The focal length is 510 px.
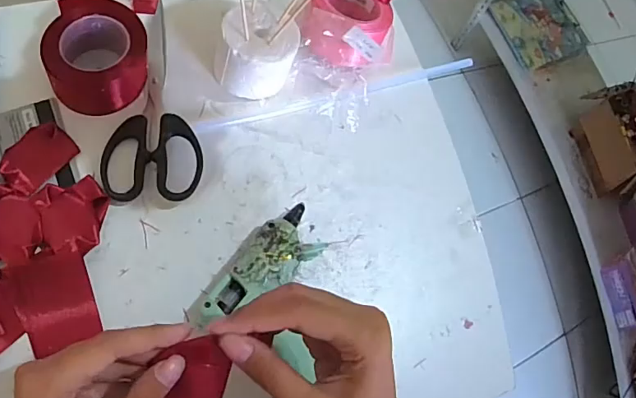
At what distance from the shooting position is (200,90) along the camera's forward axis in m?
0.38

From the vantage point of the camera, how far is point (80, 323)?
0.952ft

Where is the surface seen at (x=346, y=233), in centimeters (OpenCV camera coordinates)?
(2.1, 2.5, 37.3)

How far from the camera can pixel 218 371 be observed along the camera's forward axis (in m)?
0.23

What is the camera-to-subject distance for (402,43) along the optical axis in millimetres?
447

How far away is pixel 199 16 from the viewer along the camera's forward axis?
0.40 meters

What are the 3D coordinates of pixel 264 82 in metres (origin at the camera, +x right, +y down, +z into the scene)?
(-0.037, -0.082, 0.350)

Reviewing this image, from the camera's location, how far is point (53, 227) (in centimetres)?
29.5

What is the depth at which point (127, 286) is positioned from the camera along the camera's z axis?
1.024 ft

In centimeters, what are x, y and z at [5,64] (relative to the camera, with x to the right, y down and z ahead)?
(-24.3, -10.4, 33.3)

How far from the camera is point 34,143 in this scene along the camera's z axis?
0.32 m

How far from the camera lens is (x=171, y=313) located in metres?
0.32
